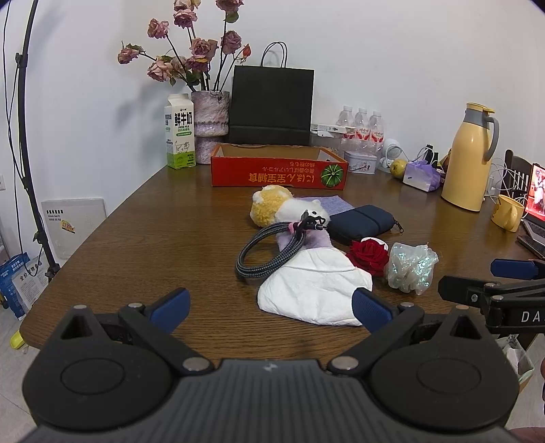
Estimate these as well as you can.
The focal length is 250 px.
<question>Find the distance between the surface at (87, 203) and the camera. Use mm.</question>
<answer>888 millimetres</answer>
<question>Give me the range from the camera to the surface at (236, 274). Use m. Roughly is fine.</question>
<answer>0.29 metres</answer>
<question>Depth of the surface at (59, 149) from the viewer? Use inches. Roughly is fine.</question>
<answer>30 inches</answer>
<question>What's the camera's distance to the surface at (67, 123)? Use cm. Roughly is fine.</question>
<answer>73 centimetres</answer>
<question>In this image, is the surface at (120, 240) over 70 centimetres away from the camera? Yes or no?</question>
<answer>No</answer>
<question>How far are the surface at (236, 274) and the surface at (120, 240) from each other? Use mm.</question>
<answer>200 millimetres</answer>
